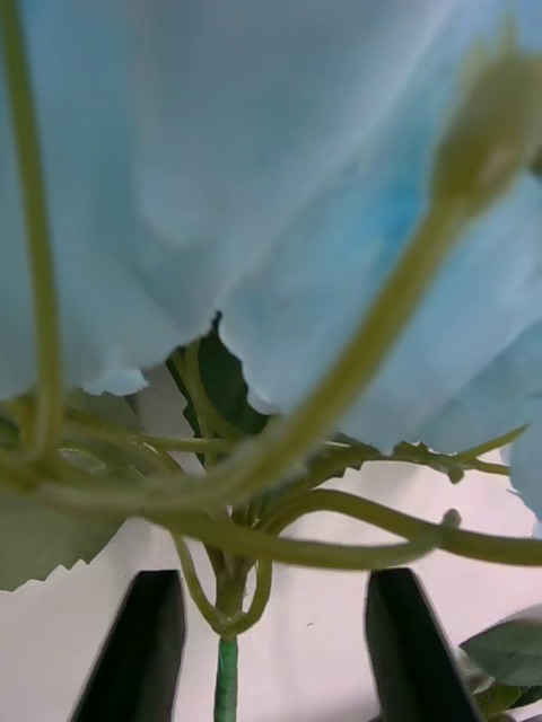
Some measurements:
What's the range from the camera to the spot at pixel (355, 651)? A rough figure will do. Tell me briefly. -> Around 16 cm.
Distance of the spot at pixel (68, 645) from the lens? A rough figure will do. Tell me briefly. -> Maybe 11 cm.
Depth-wise, which is further back, the spot at pixel (283, 635) or the spot at pixel (34, 663)? Tell me briefly. -> The spot at pixel (283, 635) lies farther out.
does the spot at pixel (308, 581) sit further than 20 cm away from the lens
Reply YES or NO. -> NO
From the camera, how far is the spot at pixel (280, 589)? A rough figure will do. Tell me briefly. -> Maybe 13 cm.
Give me the depth of the spot at pixel (72, 667). A rough figure will do. Tell me briefly. -> Maybe 12 cm.
What distance separates the spot at pixel (308, 581) from the spot at pixel (280, 589)? A rough figure will do. Tell me briefly. -> That's roughly 1 cm.
